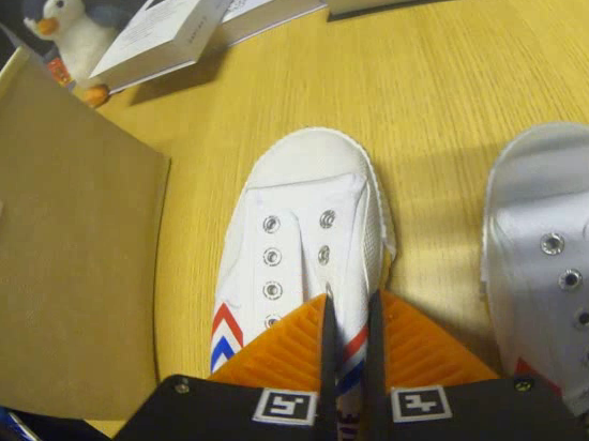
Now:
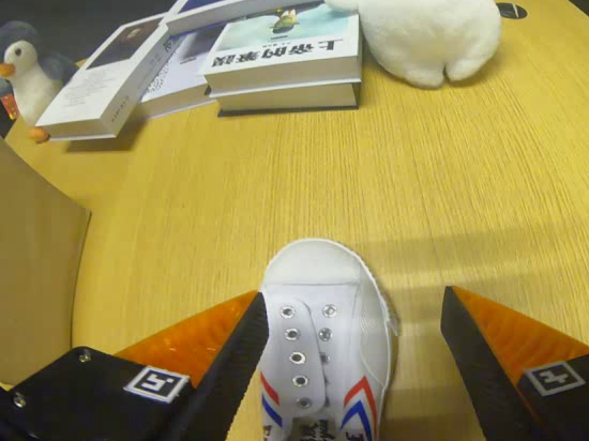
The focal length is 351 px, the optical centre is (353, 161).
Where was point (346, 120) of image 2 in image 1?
[501, 4]
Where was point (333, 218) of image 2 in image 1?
[537, 110]
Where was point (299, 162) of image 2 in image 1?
[463, 50]
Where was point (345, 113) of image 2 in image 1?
out of view
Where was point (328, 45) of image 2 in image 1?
out of view
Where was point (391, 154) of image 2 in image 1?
[574, 35]
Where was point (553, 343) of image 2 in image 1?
on the gripper
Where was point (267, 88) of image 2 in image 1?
out of view
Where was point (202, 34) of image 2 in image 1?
out of view
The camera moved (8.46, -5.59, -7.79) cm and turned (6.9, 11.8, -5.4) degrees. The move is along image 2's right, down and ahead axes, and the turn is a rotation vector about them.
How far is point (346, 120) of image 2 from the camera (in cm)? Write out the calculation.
Match in image 1: (501, 4)
Lens distortion: too large to triangulate
Depth ≈ 34.7 cm
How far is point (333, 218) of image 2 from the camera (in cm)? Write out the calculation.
Match in image 1: (537, 110)
Lens distortion: too large to triangulate
Depth ≈ 28.1 cm
